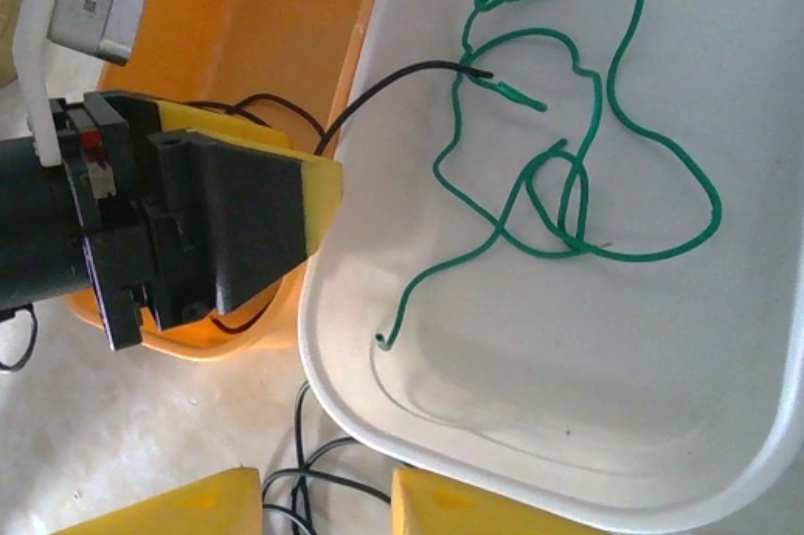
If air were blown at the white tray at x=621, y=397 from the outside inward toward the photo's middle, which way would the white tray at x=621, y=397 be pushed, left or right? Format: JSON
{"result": "left"}

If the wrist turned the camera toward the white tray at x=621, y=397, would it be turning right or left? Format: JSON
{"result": "right"}

